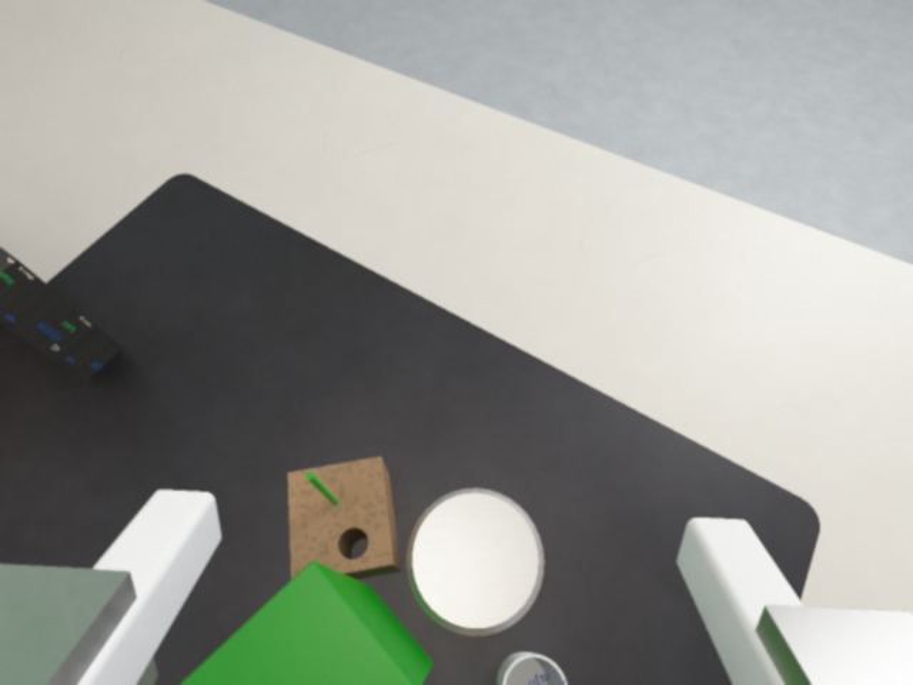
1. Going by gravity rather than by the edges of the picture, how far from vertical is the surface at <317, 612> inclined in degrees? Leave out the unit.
90
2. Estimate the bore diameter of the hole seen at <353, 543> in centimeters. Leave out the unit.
1.8
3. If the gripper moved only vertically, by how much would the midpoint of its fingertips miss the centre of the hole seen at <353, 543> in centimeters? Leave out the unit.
6.4
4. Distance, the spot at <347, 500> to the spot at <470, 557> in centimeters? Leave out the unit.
8.3
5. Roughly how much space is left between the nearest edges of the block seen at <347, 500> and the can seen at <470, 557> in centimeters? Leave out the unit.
0.6
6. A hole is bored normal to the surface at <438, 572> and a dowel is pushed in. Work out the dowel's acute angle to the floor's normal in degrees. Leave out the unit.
0
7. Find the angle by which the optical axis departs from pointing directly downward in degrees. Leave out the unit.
28
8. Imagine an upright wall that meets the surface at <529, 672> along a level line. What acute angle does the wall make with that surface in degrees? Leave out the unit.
90
